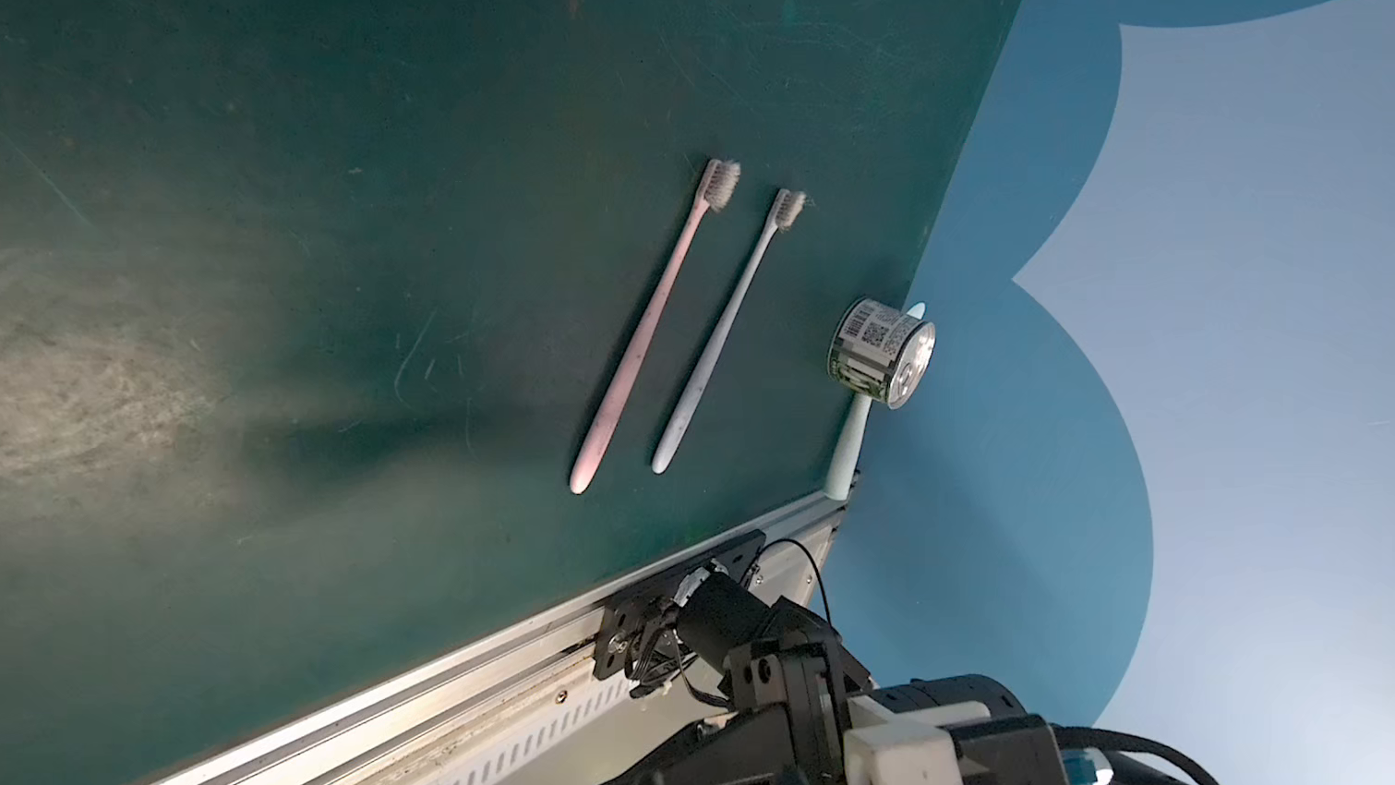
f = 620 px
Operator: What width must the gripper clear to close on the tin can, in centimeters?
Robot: 8
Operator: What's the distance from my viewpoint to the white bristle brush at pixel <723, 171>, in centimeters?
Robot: 32
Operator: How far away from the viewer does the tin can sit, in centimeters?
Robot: 51
